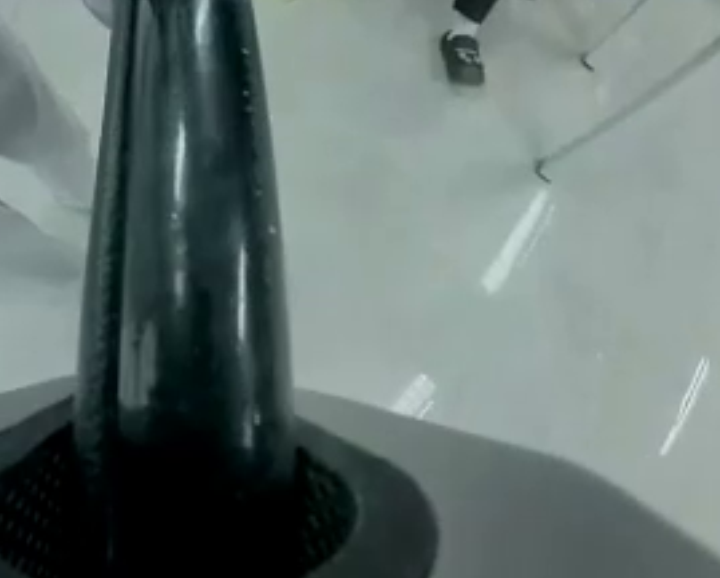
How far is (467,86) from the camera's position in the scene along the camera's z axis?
3.894 ft

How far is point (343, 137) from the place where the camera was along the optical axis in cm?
108.8

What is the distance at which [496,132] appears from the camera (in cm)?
120.1

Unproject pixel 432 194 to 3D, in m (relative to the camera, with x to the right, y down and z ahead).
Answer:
(0.200, -0.246, 1.141)

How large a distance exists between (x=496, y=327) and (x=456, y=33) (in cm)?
81.9

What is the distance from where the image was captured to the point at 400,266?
43.73 inches

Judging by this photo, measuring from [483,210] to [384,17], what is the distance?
0.65 metres

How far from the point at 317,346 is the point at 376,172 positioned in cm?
47.5

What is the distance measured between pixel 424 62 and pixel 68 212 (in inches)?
45.02

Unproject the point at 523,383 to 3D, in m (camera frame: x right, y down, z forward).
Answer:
(0.436, 0.255, 1.176)

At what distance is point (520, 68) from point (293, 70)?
73.6 centimetres

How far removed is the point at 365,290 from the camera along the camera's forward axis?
1087 millimetres

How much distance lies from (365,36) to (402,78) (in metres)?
0.18

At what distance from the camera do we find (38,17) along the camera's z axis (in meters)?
0.88

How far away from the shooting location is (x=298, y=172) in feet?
3.47

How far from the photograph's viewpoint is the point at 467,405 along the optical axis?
1.14 meters

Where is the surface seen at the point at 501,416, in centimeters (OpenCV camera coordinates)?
(37.7, 33.2, 115.7)

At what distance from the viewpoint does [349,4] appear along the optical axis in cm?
111.9
